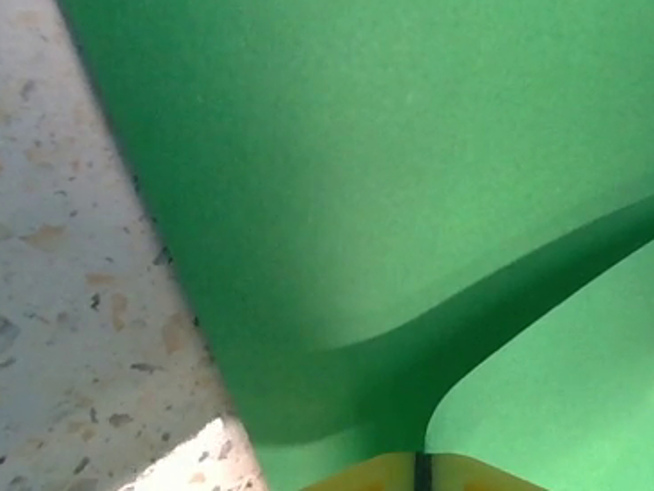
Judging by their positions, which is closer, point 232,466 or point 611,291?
point 232,466

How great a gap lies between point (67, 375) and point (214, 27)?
48mm

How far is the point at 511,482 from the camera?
0.078 m

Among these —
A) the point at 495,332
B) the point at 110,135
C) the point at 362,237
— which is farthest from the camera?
the point at 495,332

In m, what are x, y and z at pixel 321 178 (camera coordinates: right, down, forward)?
(-0.001, -0.010, 0.104)

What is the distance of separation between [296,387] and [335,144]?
38mm

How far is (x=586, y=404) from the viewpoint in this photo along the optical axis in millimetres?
151

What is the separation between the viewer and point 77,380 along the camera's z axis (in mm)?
94

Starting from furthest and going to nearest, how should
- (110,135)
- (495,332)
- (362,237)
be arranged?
(495,332) > (362,237) > (110,135)

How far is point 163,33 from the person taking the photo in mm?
88

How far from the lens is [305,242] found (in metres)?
0.105

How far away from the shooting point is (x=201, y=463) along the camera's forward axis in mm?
106

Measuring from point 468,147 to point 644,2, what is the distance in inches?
2.05

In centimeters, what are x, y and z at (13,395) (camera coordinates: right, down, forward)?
(-3.8, 1.8, 9.0)

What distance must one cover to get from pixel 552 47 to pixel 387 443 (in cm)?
7.7

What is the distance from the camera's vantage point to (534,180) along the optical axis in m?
0.127

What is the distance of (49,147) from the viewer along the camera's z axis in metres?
0.086

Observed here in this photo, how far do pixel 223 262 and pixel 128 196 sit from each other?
16mm

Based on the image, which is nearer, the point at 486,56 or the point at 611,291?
the point at 486,56

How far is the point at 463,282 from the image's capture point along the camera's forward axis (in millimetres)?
124

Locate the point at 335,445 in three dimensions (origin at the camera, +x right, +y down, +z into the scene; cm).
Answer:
(0.2, 3.3, 11.7)

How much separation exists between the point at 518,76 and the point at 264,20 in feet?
0.160

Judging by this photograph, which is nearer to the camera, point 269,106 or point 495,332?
point 269,106
